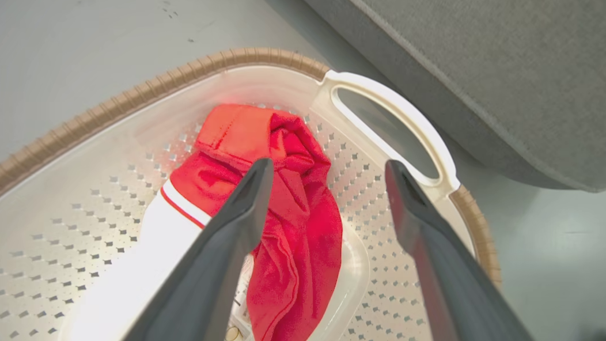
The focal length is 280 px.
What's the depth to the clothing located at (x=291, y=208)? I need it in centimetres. Its depth is about 22.1 centimetres.
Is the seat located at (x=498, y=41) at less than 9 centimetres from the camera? nope
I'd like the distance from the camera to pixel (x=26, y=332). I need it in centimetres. The depth is 18.4 centimetres.
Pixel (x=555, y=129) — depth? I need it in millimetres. Maybe 217 millimetres.
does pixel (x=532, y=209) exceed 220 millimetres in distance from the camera yep
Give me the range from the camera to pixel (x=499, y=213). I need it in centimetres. Estimated at 36.9 centimetres.
